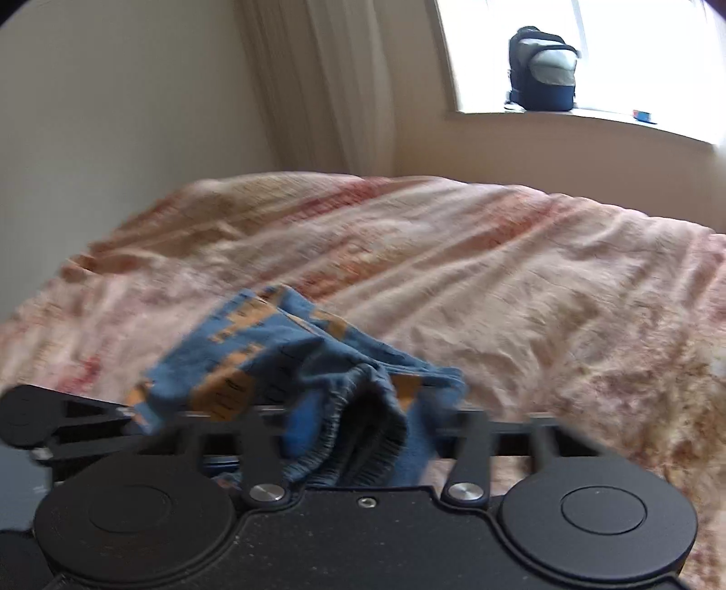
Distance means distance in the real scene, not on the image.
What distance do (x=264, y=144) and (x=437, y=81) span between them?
133.7 cm

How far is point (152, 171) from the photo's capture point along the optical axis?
163.2 centimetres

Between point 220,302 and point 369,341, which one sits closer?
point 369,341

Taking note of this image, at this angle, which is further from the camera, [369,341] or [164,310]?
[164,310]

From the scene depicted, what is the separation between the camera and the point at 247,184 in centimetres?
58.3

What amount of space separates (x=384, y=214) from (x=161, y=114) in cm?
203.2

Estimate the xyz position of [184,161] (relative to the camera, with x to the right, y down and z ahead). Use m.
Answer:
(-1.158, -0.959, 1.766)

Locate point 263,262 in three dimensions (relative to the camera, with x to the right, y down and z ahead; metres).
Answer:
(-0.127, -0.063, 0.399)

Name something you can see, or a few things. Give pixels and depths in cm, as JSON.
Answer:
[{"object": "pants", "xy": [295, 354], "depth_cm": 18.0}, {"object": "bed", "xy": [499, 272], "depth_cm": 26.7}, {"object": "backpack", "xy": [542, 68], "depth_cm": 103.6}]

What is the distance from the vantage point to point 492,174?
1456 millimetres

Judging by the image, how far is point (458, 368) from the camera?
207mm

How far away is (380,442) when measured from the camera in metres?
0.14

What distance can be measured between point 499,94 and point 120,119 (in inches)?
84.20

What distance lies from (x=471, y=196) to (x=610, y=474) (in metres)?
0.38

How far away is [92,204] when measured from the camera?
4.612 ft

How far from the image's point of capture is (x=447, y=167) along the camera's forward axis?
1583mm

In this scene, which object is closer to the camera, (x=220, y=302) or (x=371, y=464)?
(x=371, y=464)

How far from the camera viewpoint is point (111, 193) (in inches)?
58.28
